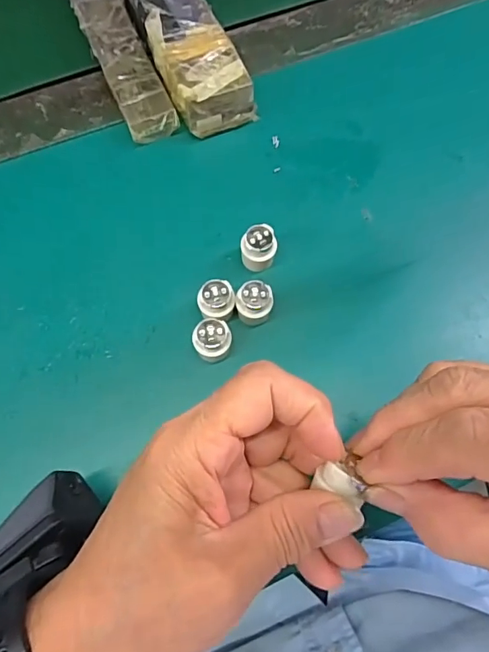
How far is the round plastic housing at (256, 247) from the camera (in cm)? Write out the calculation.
Endpoints: (258, 223), (258, 272)
Physical span ≈ 2.9 cm
Span in pixels = 272 − 223 = 49 px
Focal length ≈ 480 px
Distance from the camera = focal length × physical span / span in pixels = 480 × 2.9 / 49 = 28.4 cm
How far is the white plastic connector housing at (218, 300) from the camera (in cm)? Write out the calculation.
Endpoints: (216, 279), (216, 318)
Physical span ≈ 2.3 cm
Span in pixels = 318 − 279 = 39 px
Distance from the camera = focal length × physical span / span in pixels = 480 × 2.3 / 39 = 28.3 cm
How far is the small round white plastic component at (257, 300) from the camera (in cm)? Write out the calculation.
Endpoints: (254, 280), (254, 326)
Physical span ≈ 2.7 cm
Span in pixels = 326 − 280 = 46 px
Distance from the camera = focal length × physical span / span in pixels = 480 × 2.7 / 46 = 28.2 cm
